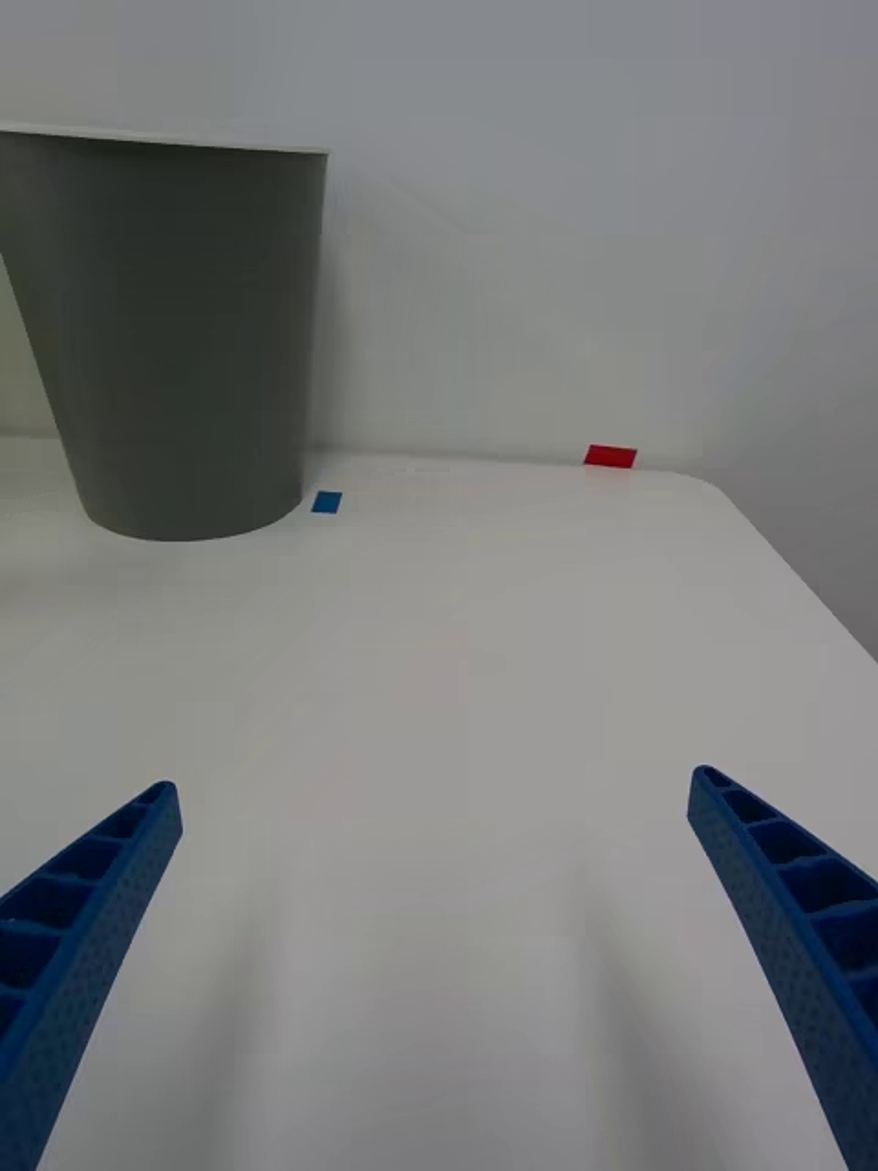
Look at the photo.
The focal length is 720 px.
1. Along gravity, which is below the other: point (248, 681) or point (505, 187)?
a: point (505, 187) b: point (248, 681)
b
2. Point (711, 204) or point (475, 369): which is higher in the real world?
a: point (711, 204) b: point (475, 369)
a
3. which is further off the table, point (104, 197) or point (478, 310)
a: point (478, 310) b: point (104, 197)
b
